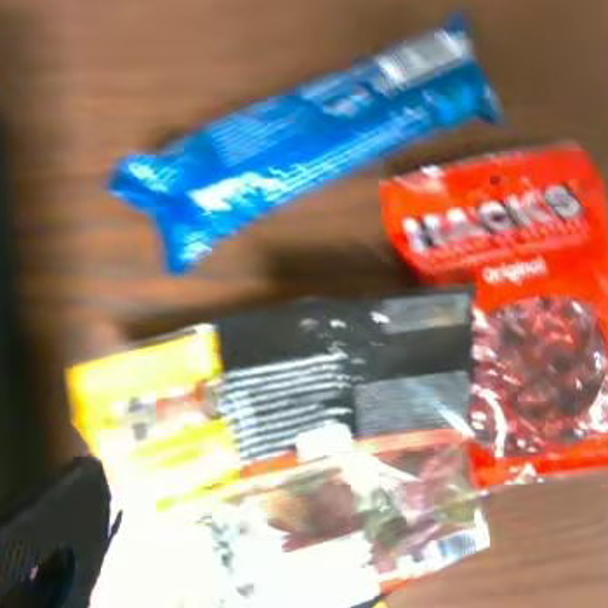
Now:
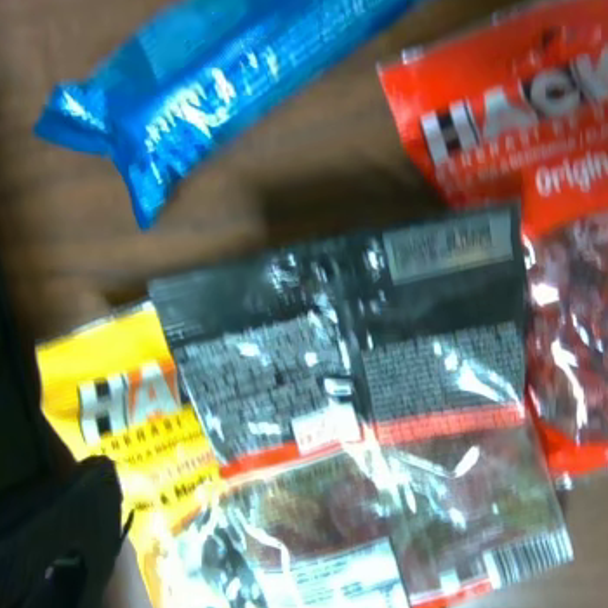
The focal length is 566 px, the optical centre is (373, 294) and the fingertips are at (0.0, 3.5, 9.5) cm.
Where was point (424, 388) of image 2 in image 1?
[399, 414]
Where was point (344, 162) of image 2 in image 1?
[340, 242]
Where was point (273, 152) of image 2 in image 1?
[285, 227]
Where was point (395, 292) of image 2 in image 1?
[388, 342]
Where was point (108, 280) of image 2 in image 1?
[126, 313]
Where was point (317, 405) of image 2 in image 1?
[320, 423]
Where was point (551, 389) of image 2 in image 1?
[483, 419]
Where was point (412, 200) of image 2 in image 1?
[386, 274]
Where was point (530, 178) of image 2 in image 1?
[479, 271]
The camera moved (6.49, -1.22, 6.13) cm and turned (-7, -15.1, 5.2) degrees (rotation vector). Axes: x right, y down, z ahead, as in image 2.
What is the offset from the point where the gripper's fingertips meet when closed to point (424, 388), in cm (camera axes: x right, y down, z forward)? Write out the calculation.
Same point in image 1: (399, 414)
Lens distortion: small
Without the rotation = (399, 414) rotated by (7, 15.1, -5.2) degrees = (560, 337)
Disparity in x = 560 - 424 = 136 px
Pixels from centre = 560 - 373 = 187 px
Depth = (focal length · move right - pixels from centre · move ahead) / disparity = (566 · 6.49 - 187 · 6.13) / 136 = (3673.34 - 1146.31) / 136 = 2527.03 / 136 = 18.6 cm
Right of the camera = (x - centre x) · depth / focal length = (424 - 373) · 18.6 / 566 = 1.7 cm
Down from the camera = (y - centre y) · depth / focal length = (388 - 294) · 18.6 / 566 = 3.1 cm
From the fingertips = (right, down, depth) - fingertips = (1.7, 3.1, 18.6) - (0.0, 3.5, 9.5) = (1.7, -0.4, 9.1) cm
Between the fingers? no
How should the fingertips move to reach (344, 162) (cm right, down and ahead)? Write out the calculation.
Same point in image 1: (340, 242)
Lens distortion: small
Without the rotation = (340, 242) rotated by (7, 15.1, -5.2) degrees = (484, 166)
Disparity in x = 484 - 344 = 140 px
Pixels from centre = 484 - 373 = 111 px
Depth = (focal length · move right - pixels from centre · move ahead) / disparity = (566 · 6.49 - 111 · 6.13) / 140 = (3673.34 - 680.43) / 140 = 2992.91 / 140 = 21.4 cm
Right of the camera = (x - centre x) · depth / focal length = (344 - 373) · 21.4 / 566 = -1.1 cm
Down from the camera = (y - centre y) · depth / focal length = (162 - 294) · 21.4 / 566 = -5.0 cm
From the fingertips = (right, down, depth) - fingertips = (-1.1, -5.0, 21.4) - (0.0, 3.5, 9.5) = (-1.1, -8.5, 11.9) cm
Between the fingers? no
